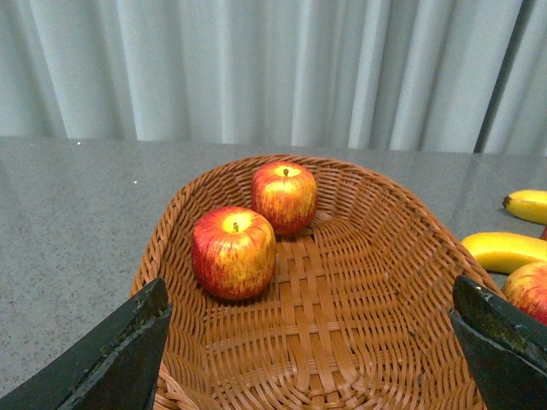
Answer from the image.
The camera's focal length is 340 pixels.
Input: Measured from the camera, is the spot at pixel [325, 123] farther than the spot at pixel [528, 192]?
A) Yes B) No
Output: A
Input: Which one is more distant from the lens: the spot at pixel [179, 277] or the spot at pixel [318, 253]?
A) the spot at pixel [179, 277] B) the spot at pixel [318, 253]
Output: B
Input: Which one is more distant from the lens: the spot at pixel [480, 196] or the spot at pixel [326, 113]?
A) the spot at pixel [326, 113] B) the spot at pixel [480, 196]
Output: A
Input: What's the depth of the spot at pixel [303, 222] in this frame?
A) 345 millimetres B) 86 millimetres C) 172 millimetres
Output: A
